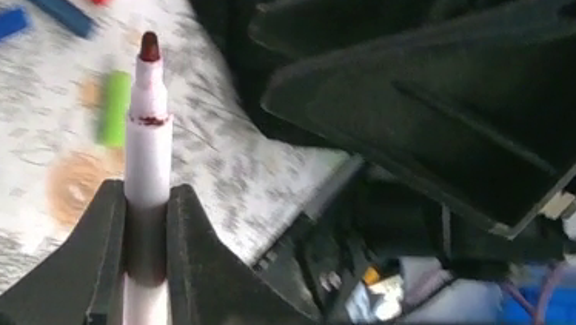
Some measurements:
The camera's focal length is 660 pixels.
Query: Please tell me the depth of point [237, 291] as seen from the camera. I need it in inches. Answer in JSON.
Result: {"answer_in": 3.4}
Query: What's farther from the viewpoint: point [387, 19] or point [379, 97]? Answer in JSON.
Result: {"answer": "point [387, 19]"}
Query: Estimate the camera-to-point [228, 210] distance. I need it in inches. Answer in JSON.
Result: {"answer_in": 17.0}
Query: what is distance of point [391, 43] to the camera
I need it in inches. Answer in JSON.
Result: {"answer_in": 7.5}
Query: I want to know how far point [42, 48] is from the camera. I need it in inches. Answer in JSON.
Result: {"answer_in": 12.2}
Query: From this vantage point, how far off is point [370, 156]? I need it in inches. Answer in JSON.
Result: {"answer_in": 8.1}
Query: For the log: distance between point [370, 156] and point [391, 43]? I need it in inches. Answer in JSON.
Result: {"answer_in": 1.4}
